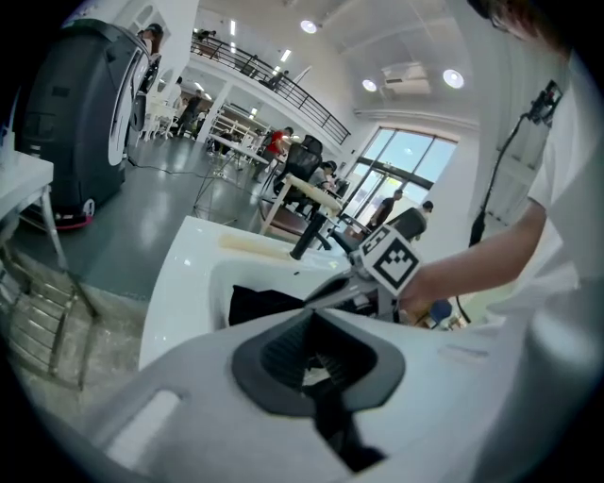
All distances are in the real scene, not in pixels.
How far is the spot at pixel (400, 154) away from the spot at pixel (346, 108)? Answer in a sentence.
It comes to 122.6 inches.
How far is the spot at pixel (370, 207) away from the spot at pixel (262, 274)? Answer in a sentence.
It comes to 203.0 inches.
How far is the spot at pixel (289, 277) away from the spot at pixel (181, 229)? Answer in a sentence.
It comes to 13.5 inches.
